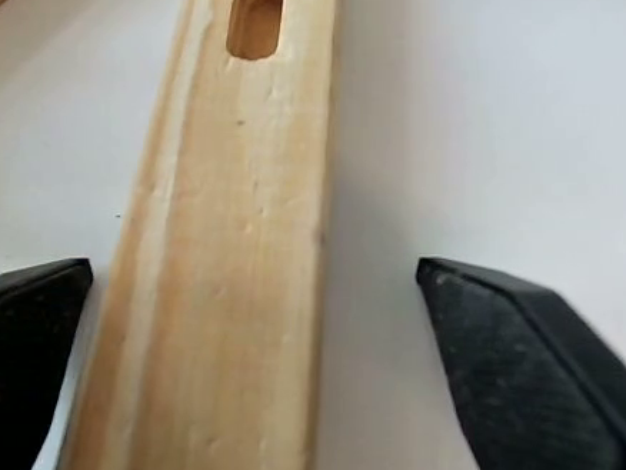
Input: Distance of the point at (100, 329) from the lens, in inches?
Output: 2.7 in
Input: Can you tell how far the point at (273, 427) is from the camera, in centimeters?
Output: 6.2 cm
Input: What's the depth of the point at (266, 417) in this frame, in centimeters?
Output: 6.3 cm
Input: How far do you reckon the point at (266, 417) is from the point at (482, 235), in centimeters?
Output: 6.6 cm
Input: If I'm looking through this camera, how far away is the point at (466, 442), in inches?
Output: 3.3 in
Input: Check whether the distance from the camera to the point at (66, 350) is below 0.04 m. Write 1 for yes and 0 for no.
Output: 0
